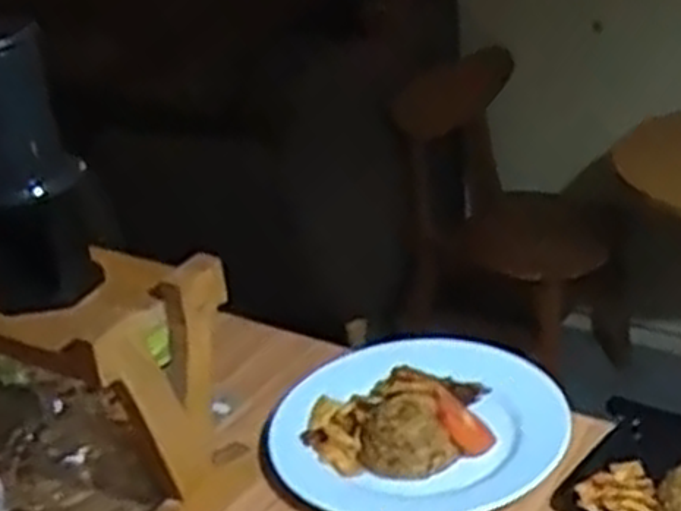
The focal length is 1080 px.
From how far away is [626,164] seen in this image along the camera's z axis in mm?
2084

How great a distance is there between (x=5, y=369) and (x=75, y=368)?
0.207 m

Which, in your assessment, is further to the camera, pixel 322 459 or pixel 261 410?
pixel 261 410

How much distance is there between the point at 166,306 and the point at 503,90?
7.396ft

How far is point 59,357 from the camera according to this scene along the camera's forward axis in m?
0.736

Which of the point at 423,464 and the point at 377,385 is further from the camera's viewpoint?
the point at 377,385

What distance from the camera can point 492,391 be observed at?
3.182 ft

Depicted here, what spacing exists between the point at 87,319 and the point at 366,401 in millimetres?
293

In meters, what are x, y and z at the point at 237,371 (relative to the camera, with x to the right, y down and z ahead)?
(-0.099, 0.113, 1.067)

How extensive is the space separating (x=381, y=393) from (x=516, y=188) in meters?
1.872

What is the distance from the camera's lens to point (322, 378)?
1.011 m

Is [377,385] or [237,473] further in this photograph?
[377,385]

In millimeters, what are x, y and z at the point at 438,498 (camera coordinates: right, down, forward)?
(79, 196, 860)

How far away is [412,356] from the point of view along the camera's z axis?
3.282ft

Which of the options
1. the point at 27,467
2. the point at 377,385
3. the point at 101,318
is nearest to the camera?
the point at 101,318

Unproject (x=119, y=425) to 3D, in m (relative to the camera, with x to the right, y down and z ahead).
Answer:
(-0.181, 0.141, 0.909)

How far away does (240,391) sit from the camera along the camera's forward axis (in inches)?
41.46

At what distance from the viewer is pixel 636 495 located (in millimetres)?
821

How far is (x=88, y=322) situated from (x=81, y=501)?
16.8 centimetres

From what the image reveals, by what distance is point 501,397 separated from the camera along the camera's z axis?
96.5cm

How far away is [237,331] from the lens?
1164mm

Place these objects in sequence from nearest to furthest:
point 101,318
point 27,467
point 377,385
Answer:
point 101,318 → point 27,467 → point 377,385

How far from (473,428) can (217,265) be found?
0.264 metres
